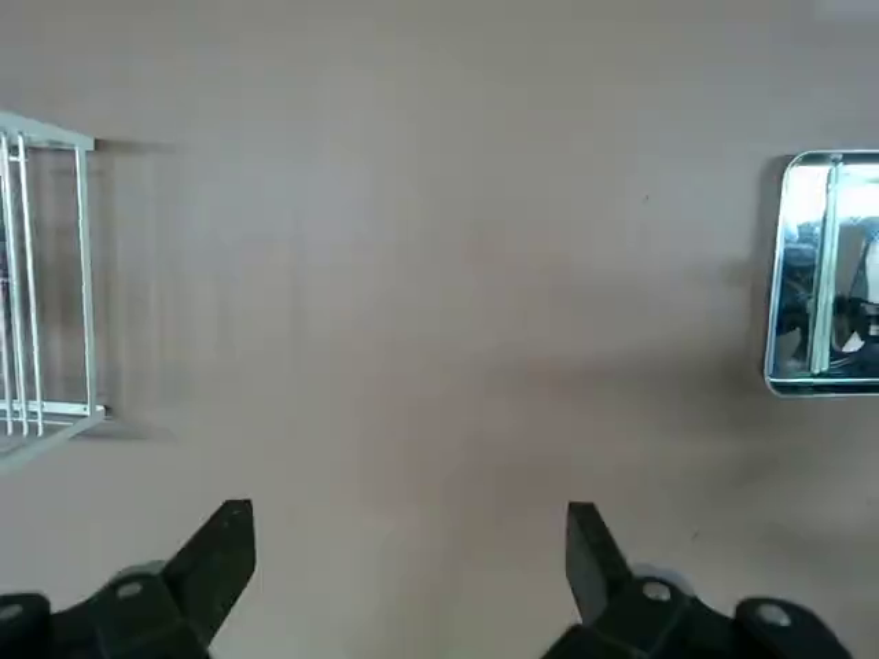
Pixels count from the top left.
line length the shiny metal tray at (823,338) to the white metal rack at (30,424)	36 inches
